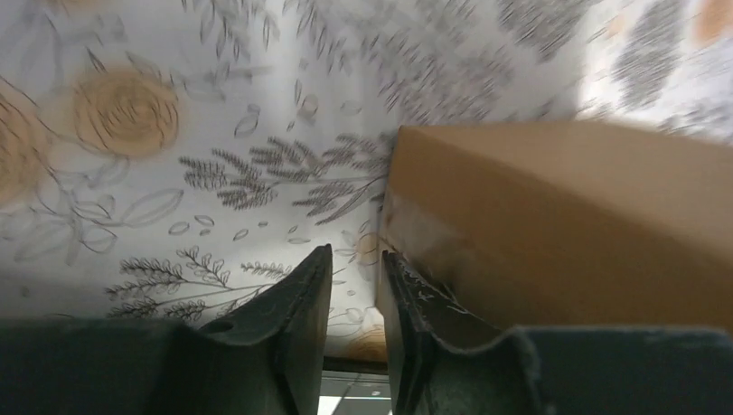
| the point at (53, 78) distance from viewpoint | 4.0 inches. |
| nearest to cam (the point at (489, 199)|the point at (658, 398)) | The point at (658, 398). |
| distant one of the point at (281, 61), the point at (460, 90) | The point at (460, 90). |
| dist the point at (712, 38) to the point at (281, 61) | 10.8 inches. |
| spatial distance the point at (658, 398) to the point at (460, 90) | 6.0 inches. |
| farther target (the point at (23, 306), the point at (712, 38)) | The point at (712, 38). |
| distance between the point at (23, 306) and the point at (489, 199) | 5.8 inches. |
